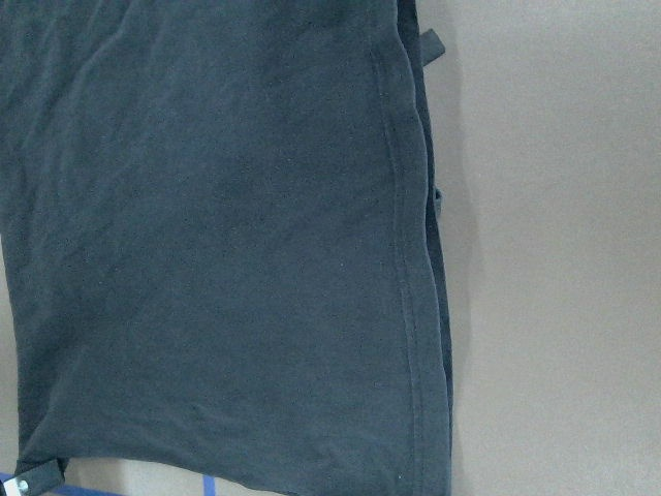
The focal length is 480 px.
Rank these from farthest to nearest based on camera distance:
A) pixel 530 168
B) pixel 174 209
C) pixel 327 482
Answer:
pixel 174 209, pixel 327 482, pixel 530 168

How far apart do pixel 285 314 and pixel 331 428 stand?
0.08 metres

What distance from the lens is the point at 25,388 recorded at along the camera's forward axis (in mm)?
401

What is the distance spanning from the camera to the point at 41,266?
1.271ft

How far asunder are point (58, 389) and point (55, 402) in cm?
1.1

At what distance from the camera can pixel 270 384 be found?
1.071 ft

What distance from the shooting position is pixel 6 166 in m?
0.39

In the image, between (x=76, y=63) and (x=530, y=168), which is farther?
(x=76, y=63)

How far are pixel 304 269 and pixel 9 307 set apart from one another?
0.28m

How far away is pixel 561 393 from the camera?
0.27 metres

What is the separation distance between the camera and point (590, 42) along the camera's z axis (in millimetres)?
251

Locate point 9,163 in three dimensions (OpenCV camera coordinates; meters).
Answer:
(-0.262, -0.067, 0.388)

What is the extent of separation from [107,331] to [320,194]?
203 millimetres

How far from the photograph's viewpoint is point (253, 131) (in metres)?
0.32

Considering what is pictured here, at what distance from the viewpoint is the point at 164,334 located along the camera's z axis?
34.9 centimetres

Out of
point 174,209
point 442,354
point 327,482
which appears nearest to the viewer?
point 442,354

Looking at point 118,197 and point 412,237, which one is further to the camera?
point 118,197

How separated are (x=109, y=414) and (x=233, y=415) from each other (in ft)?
0.35

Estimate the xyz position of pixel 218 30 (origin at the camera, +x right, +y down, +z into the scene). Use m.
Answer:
(-0.075, -0.143, 0.316)

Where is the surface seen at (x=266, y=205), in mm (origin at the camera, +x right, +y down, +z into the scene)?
(-43, -27, 316)

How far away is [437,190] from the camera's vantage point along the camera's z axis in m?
0.28

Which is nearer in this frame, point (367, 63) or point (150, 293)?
point (367, 63)

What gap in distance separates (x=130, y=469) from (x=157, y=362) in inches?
4.11
